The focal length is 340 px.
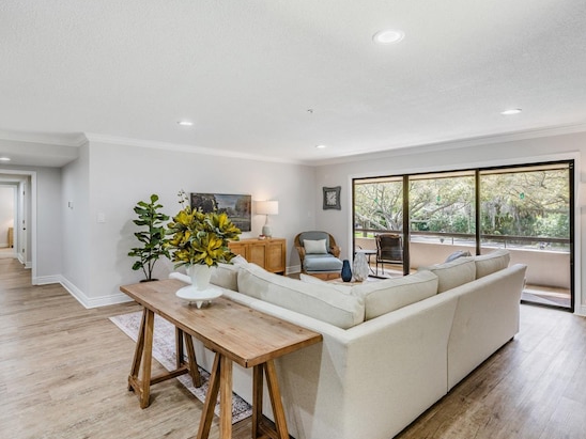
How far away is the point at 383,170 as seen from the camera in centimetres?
598

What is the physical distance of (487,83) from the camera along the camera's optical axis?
8.82 ft

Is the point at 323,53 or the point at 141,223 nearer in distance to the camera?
the point at 323,53

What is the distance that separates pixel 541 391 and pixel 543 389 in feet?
0.15

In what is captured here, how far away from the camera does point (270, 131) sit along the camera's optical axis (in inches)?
171

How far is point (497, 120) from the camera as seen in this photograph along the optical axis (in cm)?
375

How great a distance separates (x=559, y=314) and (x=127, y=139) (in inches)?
233

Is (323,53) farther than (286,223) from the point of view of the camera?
No

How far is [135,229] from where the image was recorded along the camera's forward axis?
4856mm

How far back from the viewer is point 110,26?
1.88 metres

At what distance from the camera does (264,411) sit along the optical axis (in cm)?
203

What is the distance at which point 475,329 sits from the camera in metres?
2.56

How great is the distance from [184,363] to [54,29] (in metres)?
2.37

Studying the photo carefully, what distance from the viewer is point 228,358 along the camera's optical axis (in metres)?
1.49

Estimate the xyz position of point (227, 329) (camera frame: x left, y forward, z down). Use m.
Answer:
(0.32, 1.66, 0.53)

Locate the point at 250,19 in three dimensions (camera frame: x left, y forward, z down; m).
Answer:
(0.22, 1.81, -1.05)

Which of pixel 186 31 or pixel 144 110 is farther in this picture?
pixel 144 110

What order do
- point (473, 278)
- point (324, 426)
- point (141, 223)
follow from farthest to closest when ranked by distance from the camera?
1. point (141, 223)
2. point (473, 278)
3. point (324, 426)

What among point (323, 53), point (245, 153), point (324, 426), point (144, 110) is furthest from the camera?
point (245, 153)

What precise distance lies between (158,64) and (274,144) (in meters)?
2.88

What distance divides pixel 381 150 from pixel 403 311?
415 cm

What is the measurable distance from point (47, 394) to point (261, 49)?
2732 mm

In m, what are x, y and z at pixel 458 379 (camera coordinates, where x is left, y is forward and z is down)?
(-1.18, 2.42, 1.14)
